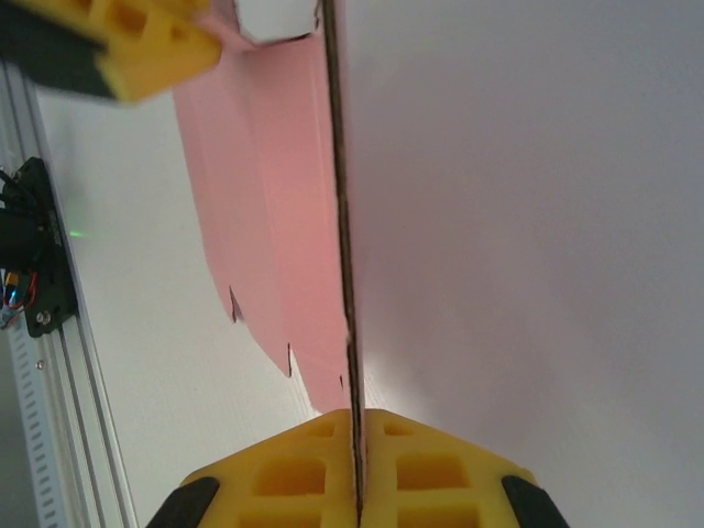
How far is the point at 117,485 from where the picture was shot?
368mm

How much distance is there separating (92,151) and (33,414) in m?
0.281

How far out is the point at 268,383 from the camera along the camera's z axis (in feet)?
1.007

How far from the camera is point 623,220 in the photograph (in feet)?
0.756

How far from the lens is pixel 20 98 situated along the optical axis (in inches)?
20.93

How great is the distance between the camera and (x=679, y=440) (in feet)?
0.681

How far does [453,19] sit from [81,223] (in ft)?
1.325

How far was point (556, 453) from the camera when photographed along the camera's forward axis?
0.755 ft

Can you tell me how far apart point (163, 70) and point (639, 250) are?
0.238 metres

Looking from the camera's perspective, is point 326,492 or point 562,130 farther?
point 562,130

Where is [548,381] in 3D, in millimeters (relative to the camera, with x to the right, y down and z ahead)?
(108, 65, 237)

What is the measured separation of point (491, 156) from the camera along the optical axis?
26.6cm

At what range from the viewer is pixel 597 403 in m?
0.225

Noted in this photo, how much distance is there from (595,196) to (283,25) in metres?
0.280

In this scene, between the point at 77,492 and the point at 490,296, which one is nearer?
the point at 490,296

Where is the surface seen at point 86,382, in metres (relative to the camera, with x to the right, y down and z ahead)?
(-0.256, 0.113, 0.406)
